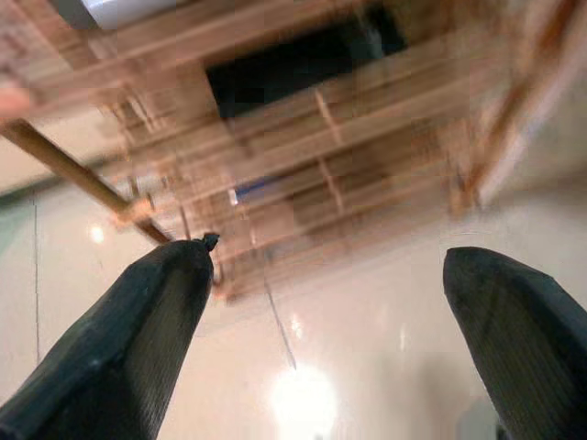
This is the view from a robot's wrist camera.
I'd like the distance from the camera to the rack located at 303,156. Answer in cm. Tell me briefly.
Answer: 46.2 centimetres from the camera.
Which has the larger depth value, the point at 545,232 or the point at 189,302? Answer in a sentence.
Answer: My answer is the point at 545,232.
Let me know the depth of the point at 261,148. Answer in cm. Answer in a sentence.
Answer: The camera is 46.6 centimetres from the point at 261,148.
